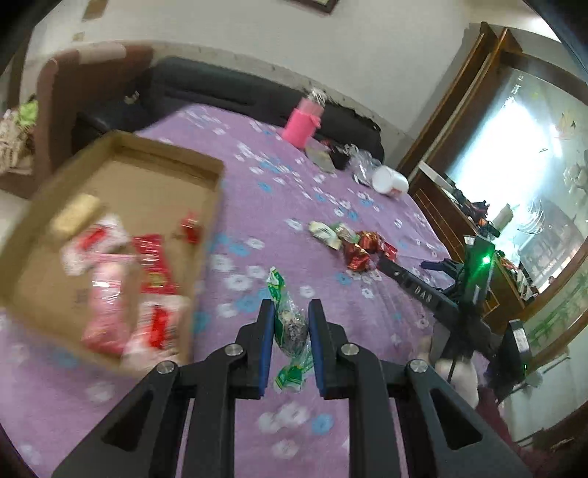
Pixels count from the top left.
Input: How far is the surface at (304, 438) from the surface at (433, 285)?
Output: 42.8 cm
Input: Based on this photo, what's the distance between the surface at (167, 135) and the surface at (399, 347)?
Output: 55.9 cm
Input: how far away is the surface at (342, 159) from the camera in this shot
Output: 62.5 cm
Input: Could you estimate how far the surface at (451, 93) is from the camera?
Output: 111.5 cm
Input: Say whether the surface at (399, 347) is located less than 10 cm from the camera that shot this. (yes/no)
Output: no
Input: What depth does the camera see the surface at (433, 285) at?
Output: 43.0 cm
Input: Please tell me the depth of the surface at (304, 438) as seen from the camera.
Output: 14.3 cm
Input: Which is the closer of the two, the surface at (150, 94) or the surface at (167, 135)?
Output: the surface at (167, 135)
